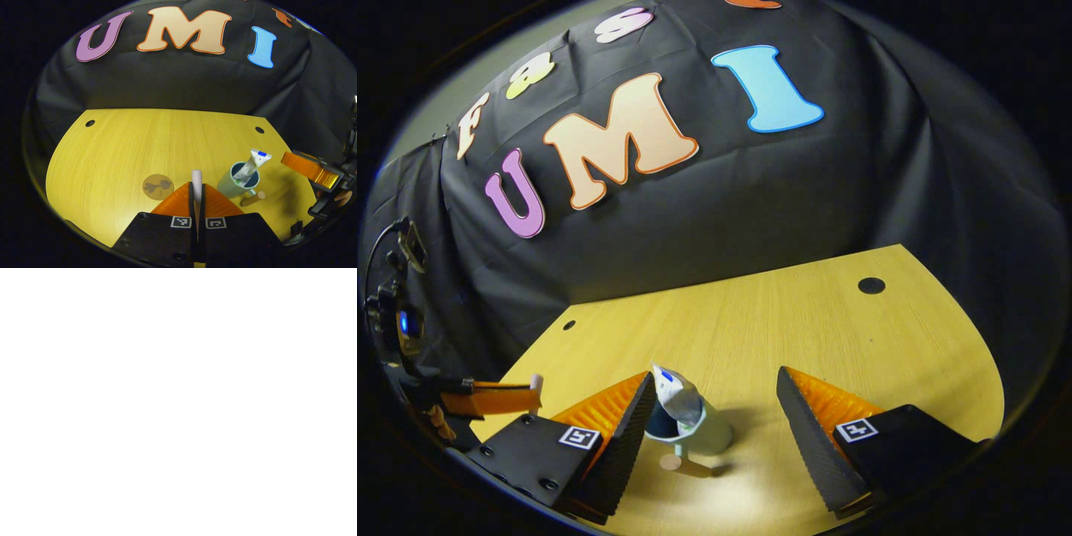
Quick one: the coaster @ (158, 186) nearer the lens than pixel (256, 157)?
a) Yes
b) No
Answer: b)
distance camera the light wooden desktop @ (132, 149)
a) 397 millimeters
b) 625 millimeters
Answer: a)
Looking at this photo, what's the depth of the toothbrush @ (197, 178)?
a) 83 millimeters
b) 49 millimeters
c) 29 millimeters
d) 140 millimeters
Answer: d)
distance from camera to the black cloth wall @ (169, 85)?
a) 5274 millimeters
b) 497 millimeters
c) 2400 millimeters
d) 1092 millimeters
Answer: b)
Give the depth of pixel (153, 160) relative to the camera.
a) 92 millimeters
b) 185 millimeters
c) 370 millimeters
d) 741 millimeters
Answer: c)
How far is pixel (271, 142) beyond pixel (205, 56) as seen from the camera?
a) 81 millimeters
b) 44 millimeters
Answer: a)
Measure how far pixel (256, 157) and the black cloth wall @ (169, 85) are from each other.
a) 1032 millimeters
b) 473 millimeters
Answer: b)
